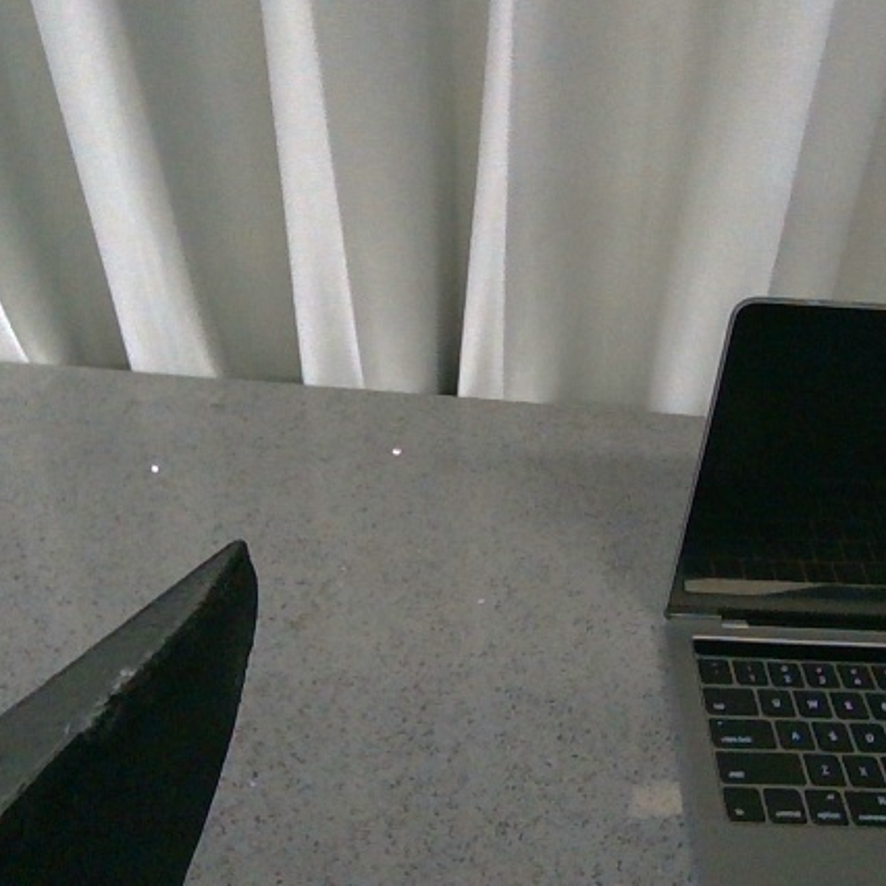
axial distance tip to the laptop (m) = 0.202
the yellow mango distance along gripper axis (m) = Yellow mango not visible
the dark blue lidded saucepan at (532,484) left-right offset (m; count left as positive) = Not visible
